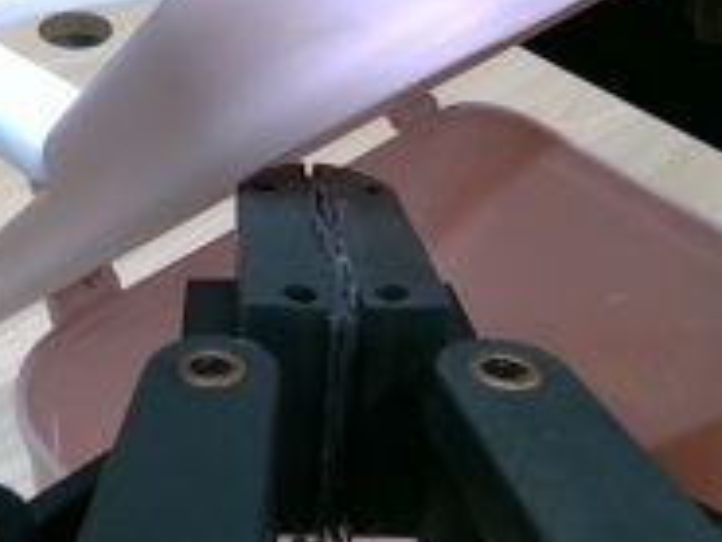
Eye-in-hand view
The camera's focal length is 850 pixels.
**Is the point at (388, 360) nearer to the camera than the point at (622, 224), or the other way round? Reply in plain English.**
The point at (388, 360) is closer.

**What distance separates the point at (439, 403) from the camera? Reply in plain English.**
75mm or so.

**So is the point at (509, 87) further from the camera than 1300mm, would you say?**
No.

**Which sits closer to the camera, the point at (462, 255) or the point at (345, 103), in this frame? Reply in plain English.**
The point at (345, 103), it seems.

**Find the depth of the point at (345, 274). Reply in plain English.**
The depth is 88mm.

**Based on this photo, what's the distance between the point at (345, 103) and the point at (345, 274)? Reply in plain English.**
About 19mm apart.

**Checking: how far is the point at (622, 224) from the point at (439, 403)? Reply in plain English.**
~265mm

